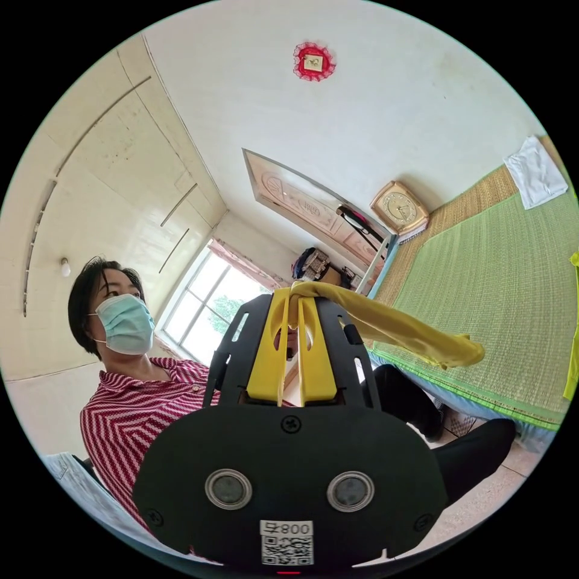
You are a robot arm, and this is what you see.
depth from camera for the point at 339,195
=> Somewhere near 1256 mm.
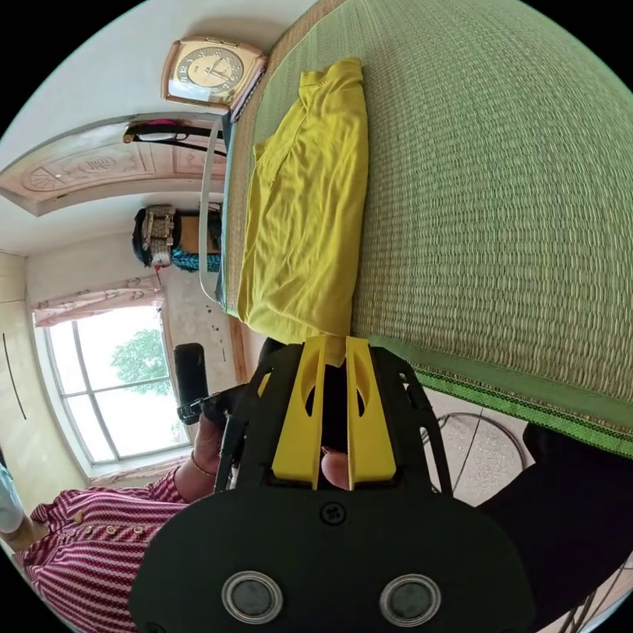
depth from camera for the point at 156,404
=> Somewhere near 2488 mm.
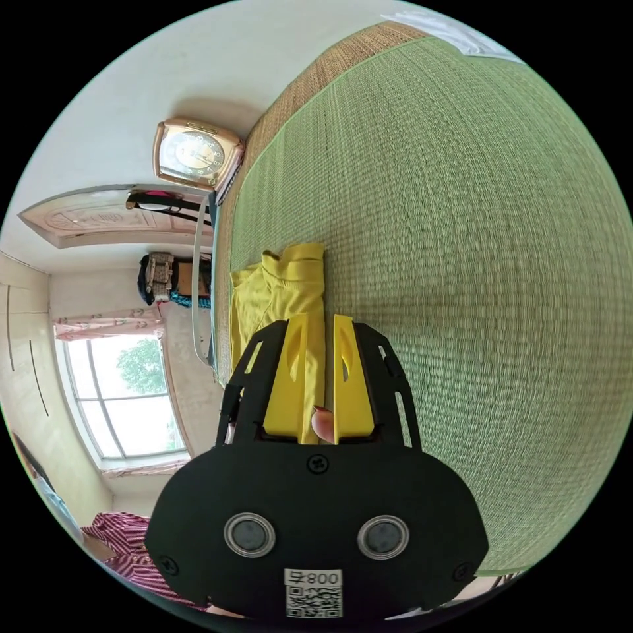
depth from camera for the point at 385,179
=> Somewhere near 136 mm.
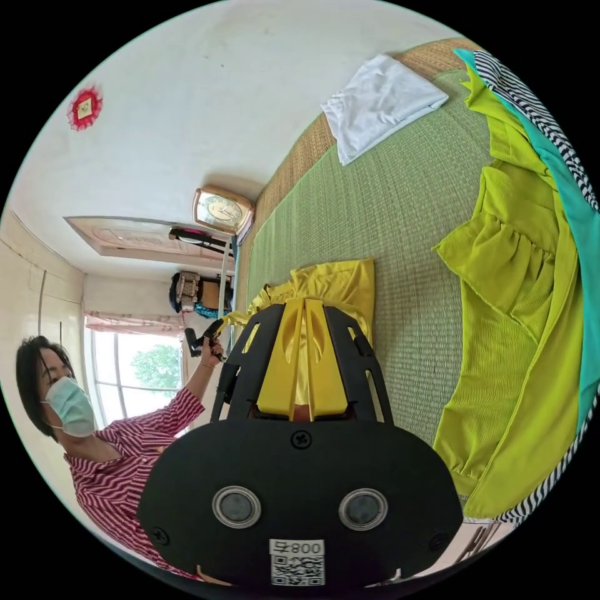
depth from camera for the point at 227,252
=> Somewhere near 1156 mm.
